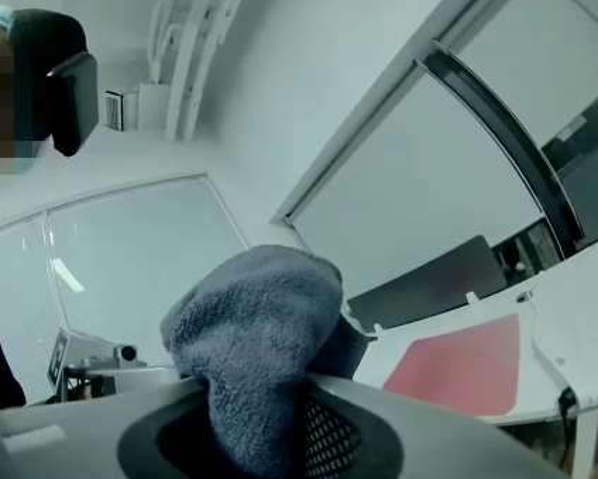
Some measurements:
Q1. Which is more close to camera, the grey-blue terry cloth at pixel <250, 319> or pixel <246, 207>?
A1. the grey-blue terry cloth at pixel <250, 319>

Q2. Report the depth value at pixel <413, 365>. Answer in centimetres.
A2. approximately 62 cm

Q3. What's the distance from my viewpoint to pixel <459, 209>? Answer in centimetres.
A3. approximately 86 cm

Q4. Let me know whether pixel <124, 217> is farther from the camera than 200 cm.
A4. no

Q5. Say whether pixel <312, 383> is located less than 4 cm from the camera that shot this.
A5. no

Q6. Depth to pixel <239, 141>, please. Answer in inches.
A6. approximately 61 in

